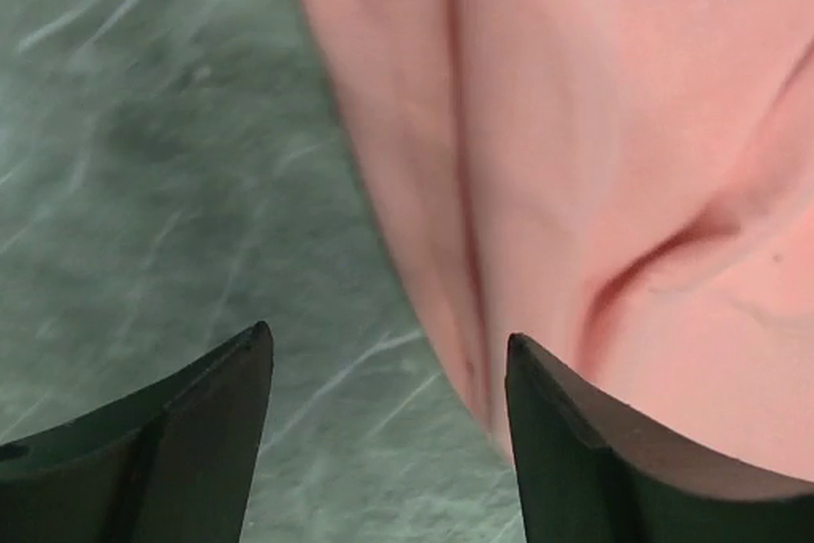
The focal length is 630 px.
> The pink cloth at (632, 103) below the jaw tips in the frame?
No.
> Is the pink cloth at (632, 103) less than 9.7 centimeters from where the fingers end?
No.
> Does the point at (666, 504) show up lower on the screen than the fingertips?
Yes.
